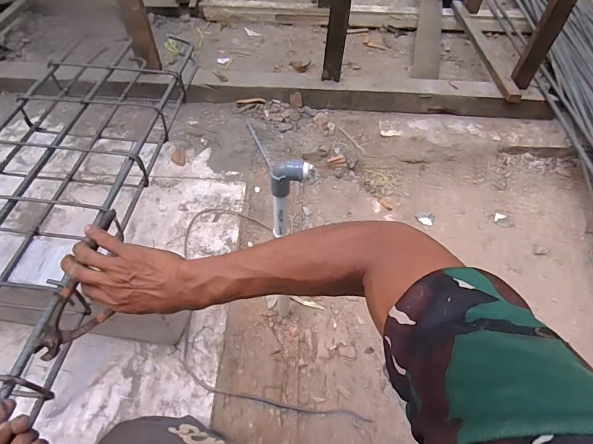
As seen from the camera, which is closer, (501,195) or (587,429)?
(587,429)

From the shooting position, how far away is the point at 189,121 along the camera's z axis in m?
1.237

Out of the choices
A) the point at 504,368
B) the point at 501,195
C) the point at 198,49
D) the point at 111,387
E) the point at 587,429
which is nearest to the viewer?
the point at 587,429

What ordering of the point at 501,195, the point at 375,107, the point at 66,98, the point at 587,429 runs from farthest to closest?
the point at 375,107 > the point at 501,195 > the point at 66,98 > the point at 587,429

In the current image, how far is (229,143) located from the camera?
3.790 ft

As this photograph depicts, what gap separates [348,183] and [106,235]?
87.5 centimetres

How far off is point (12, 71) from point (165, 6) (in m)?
0.697

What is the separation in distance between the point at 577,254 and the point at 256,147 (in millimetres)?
950

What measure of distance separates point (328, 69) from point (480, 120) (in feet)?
1.771

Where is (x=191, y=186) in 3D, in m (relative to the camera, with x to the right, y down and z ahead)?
(-0.298, -0.102, 1.072)

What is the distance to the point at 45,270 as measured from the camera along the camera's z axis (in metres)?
0.677

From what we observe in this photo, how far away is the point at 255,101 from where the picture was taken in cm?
129.8

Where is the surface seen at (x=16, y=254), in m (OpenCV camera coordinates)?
(-0.507, 0.058, 0.682)

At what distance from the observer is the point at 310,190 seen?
117.7 centimetres

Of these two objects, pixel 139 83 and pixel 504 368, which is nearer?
pixel 504 368

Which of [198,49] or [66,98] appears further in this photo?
[198,49]

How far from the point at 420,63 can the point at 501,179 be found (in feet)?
1.960

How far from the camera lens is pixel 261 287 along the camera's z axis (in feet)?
1.276

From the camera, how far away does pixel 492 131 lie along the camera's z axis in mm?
1247

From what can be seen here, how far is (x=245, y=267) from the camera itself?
390 mm

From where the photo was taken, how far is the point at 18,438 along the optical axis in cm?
36.8

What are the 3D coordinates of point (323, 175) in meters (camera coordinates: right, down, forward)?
(0.088, -0.150, 1.217)

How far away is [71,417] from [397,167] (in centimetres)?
104.5
